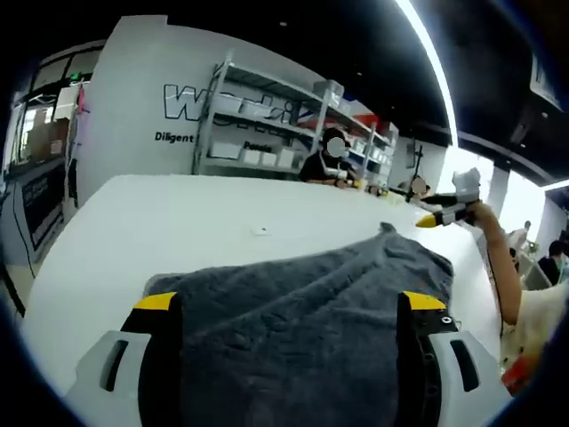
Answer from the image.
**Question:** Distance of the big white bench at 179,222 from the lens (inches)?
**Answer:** 14.0 in

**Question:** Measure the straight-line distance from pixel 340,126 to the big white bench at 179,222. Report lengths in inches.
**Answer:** 146.2 in

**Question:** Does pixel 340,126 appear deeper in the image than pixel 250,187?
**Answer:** yep

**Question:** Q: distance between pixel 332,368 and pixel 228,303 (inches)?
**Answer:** 5.3 in

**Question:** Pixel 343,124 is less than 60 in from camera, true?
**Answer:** nope

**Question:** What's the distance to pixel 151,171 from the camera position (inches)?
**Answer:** 72.9 in

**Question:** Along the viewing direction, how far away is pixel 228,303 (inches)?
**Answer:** 7.5 in

